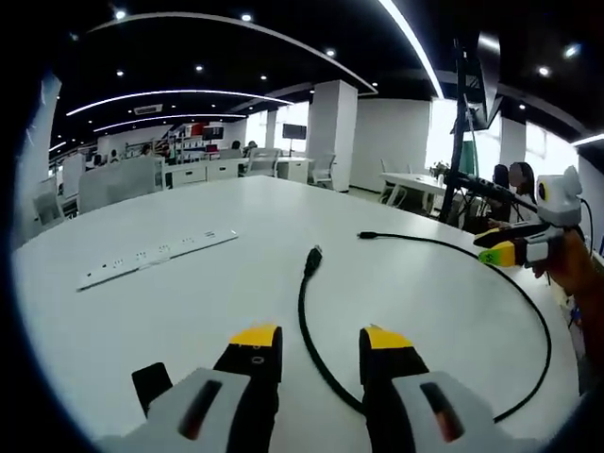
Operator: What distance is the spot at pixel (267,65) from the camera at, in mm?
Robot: 2832
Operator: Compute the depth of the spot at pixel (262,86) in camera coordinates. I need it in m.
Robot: 4.042
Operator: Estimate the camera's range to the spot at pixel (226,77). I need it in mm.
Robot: 3153
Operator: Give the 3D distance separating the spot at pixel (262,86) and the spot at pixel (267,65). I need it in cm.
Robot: 137.9
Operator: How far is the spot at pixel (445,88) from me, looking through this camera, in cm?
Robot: 245.3
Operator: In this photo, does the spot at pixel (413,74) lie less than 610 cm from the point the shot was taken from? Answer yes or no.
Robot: yes
